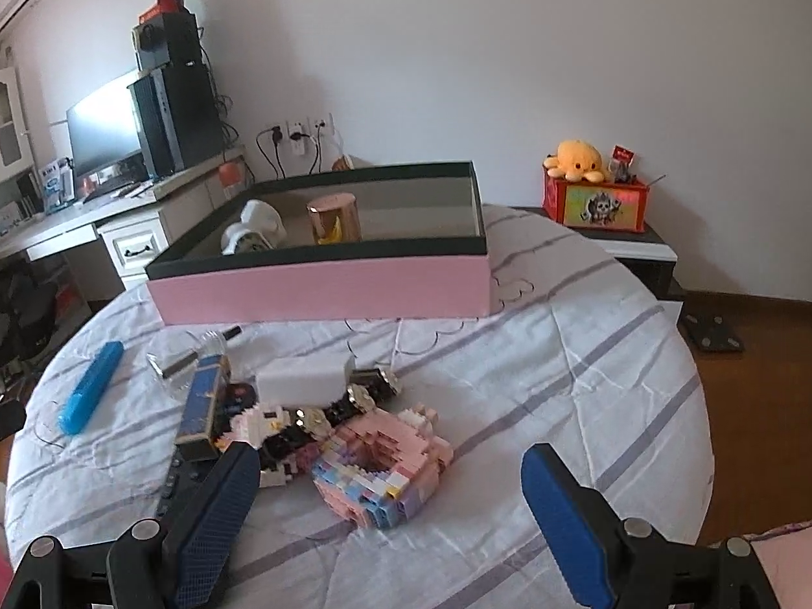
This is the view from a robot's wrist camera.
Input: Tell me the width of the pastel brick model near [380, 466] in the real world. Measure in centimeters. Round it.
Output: 6
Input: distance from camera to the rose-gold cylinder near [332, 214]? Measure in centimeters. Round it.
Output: 34
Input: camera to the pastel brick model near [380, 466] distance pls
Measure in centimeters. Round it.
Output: 16
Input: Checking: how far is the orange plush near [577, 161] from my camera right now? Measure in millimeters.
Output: 1000
